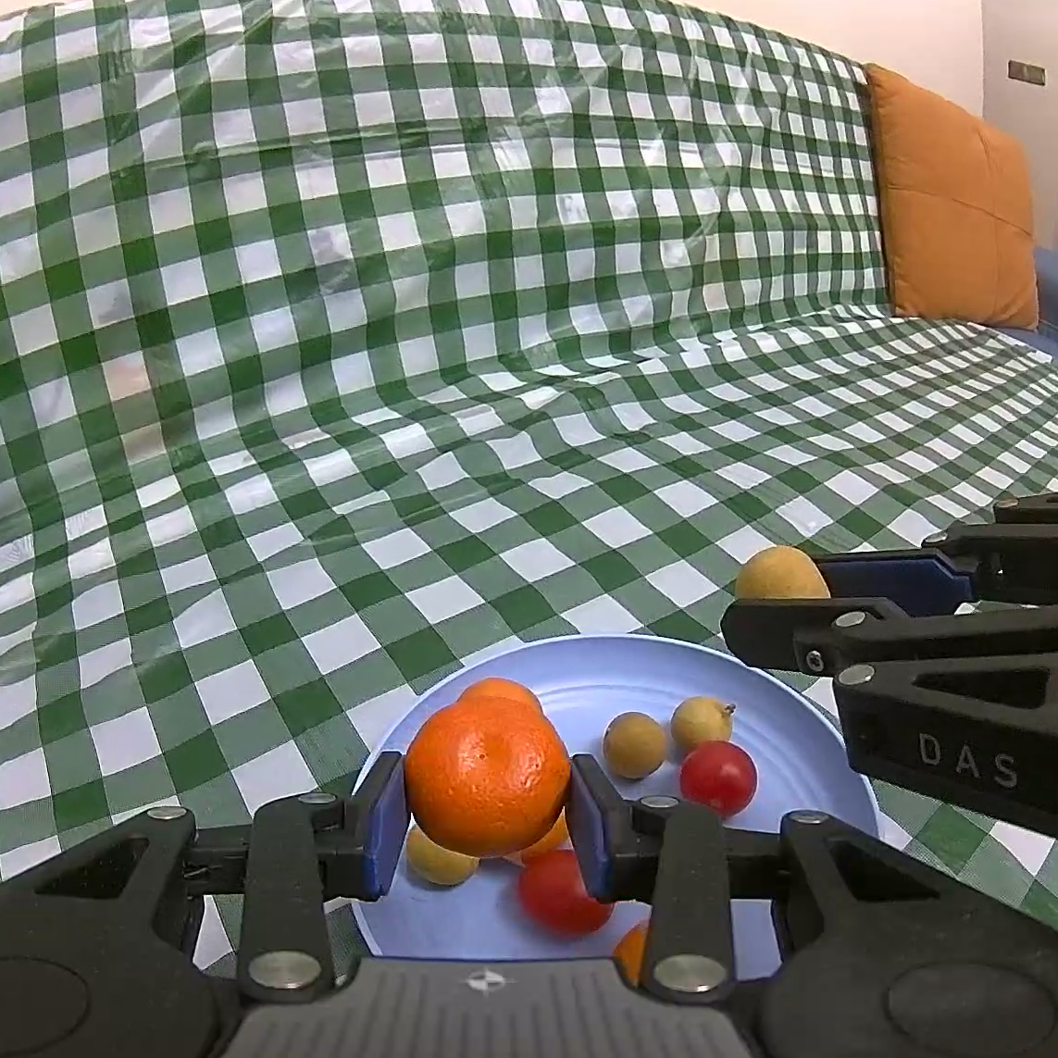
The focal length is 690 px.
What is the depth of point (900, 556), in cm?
16.4
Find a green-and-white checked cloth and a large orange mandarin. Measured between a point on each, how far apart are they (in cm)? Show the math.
Green-and-white checked cloth: pixel (416, 401), depth ≈ 57.1 cm
Large orange mandarin: pixel (486, 779), depth ≈ 13.8 cm
Offset in the image plane ≈ 21.7 cm
Depth offset = 57.1 − 13.8 = 43.3 cm
Total distance = √(offset in the image plane² + depth offset²) = √(21.7² + 43.3²) = 48.4 cm
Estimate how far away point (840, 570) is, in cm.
17.9
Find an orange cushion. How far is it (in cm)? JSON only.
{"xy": [954, 199], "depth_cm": 76.6}
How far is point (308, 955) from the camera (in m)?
0.06
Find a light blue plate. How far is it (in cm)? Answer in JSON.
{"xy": [807, 726], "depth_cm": 26.7}
